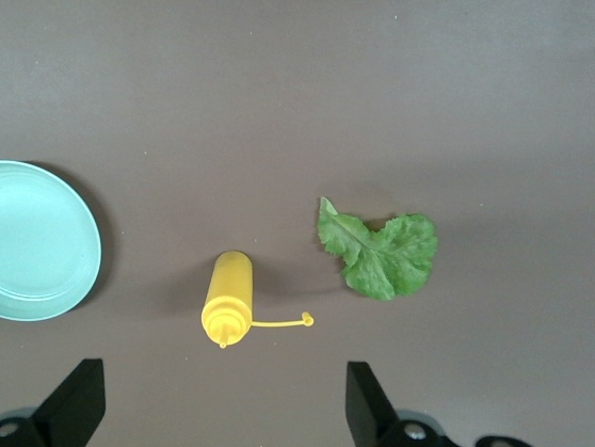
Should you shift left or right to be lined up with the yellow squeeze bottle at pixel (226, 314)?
Left.
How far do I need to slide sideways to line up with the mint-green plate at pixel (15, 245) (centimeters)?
Left by 28.0 cm.
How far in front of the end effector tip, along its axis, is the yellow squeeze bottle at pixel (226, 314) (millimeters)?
Approx. 207 mm.
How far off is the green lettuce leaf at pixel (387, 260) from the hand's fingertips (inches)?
Approx. 15.2 in.
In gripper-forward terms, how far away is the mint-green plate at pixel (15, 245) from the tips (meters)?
Approx. 0.341 m.
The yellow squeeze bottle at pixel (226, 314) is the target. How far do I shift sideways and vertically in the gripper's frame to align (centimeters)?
Left by 1.4 cm; down by 4.9 cm.
